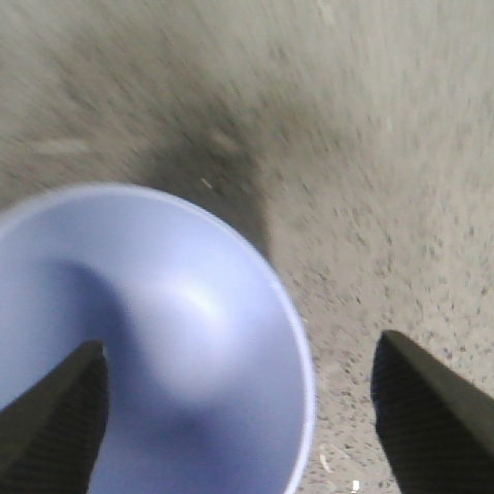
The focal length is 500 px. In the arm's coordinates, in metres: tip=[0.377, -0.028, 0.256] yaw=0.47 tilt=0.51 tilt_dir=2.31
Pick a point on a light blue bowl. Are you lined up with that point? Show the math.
Light blue bowl: pixel (131, 268)
Spot straight below the gripper: (274, 344)
Error right in the picture ≈ -0.072 m
Error up in the picture ≈ 0.034 m
Picture right, in the arm's axes = (cos(yaw), sin(yaw)) = (cos(0.47), sin(0.47)) = (0.892, 0.453)
Picture up, in the arm's axes = (-sin(yaw), cos(yaw)) = (-0.453, 0.892)
Move = error right × picture right + error up × picture up = -0.072 × (0.892, 0.453) + 0.034 × (-0.453, 0.892) = (-0.080, -0.002) m
Goal = tip + move = (0.377, -0.028) + (-0.080, -0.002) = (0.297, -0.030) m
Distance to move = √((-0.080)² + (-0.002)²) = 0.080 m
Lined up (within 0.02 m)? 0.080 ≥ 0.02, so no
